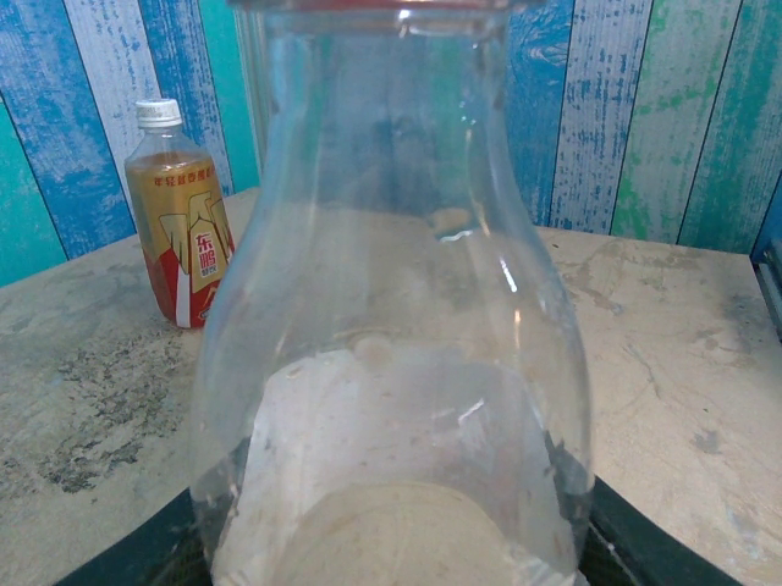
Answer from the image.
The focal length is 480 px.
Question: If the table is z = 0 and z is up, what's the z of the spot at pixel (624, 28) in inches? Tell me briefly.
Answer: It's 8.8 inches up.

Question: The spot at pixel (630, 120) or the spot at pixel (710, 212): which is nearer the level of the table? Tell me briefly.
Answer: The spot at pixel (710, 212) is lower.

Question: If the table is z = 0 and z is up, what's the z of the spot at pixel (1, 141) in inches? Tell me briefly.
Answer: Its height is 5.3 inches.

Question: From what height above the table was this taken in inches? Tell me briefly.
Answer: It's 8.8 inches up.

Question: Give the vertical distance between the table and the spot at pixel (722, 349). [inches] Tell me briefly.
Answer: It's 0.0 inches up.

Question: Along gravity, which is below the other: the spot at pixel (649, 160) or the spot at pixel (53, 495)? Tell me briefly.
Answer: The spot at pixel (53, 495) is lower.

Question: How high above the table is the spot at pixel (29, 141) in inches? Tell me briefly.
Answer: It's 5.2 inches up.

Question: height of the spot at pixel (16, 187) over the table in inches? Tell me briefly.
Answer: Its height is 3.5 inches.

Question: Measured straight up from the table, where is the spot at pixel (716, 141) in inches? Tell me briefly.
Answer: Its height is 4.3 inches.

